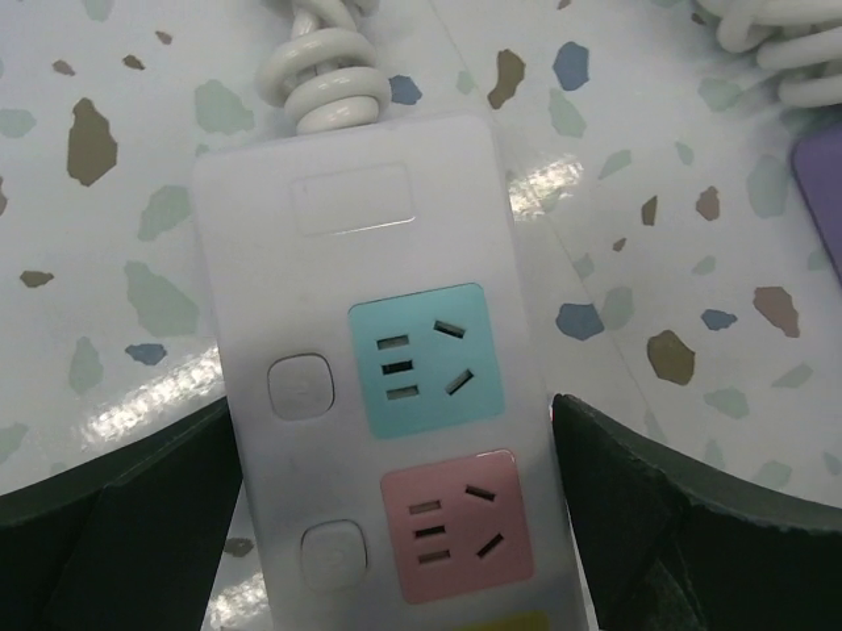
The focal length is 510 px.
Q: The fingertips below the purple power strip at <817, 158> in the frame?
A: yep
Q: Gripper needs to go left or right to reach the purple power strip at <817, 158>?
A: right
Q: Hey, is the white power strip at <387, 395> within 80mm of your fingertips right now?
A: yep
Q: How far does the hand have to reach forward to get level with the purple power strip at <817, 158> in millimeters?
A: 62mm
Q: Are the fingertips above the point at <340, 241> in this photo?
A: nope
